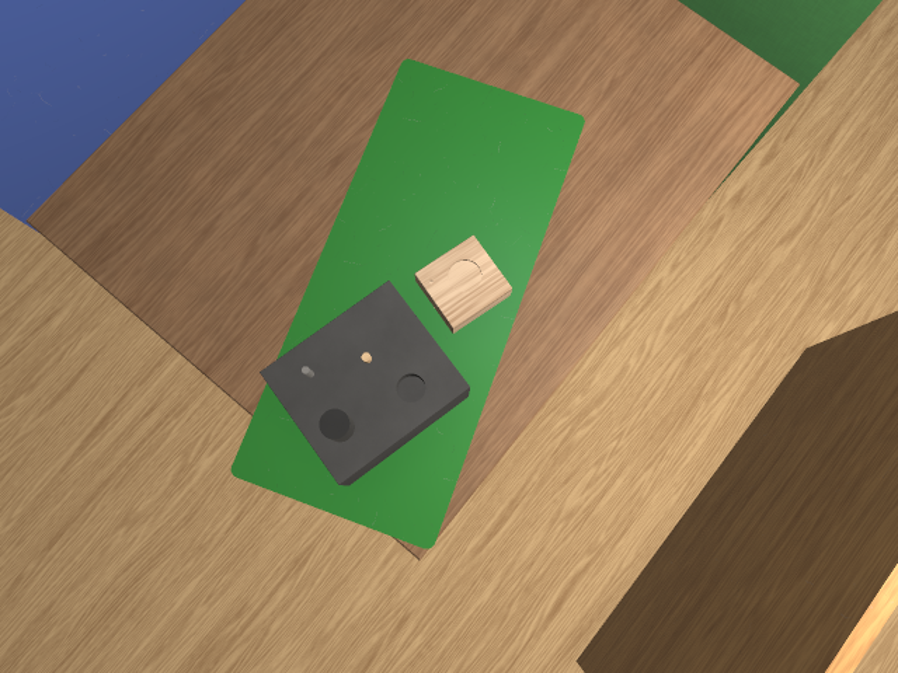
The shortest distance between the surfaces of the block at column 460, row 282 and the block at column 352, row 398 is 3 cm.
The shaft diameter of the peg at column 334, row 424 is 3 cm.
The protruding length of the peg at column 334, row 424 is 4 cm.
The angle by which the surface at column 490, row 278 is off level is 0°.
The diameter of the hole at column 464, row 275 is 4 cm.
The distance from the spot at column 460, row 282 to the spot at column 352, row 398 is 19 cm.
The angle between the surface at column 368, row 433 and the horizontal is 0°.
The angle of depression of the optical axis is 78°.
